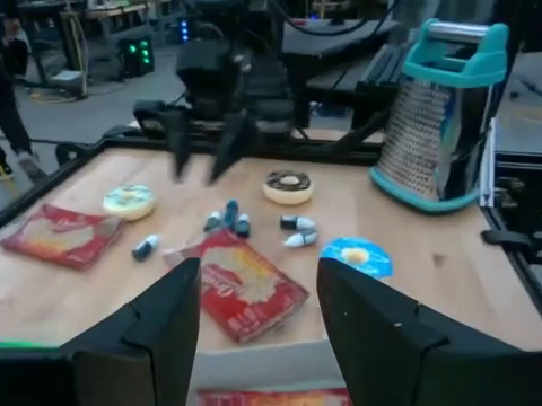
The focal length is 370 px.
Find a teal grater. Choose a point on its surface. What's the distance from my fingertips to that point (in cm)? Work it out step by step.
Where the fingertips would meet: pixel (258, 270), depth ≈ 11.0 cm
Teal grater: pixel (426, 170), depth ≈ 53.4 cm
Forward = object depth - fingertip depth = 53.4 - 11.0 = 42.4 cm
Right of the fingertips ≈ 28.6 cm
Down from the fingertips ≈ -7.2 cm
Total distance = sqrt(forward^2 + right^2 + down^2) = sqrt(42.4^2 + 28.6^2 + (-7.2)^2) = 51.6 cm
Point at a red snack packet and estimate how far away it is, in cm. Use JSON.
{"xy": [252, 297], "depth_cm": 40.9}
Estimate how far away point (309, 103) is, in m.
0.964
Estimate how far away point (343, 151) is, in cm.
70.1
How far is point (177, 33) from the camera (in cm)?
568.2
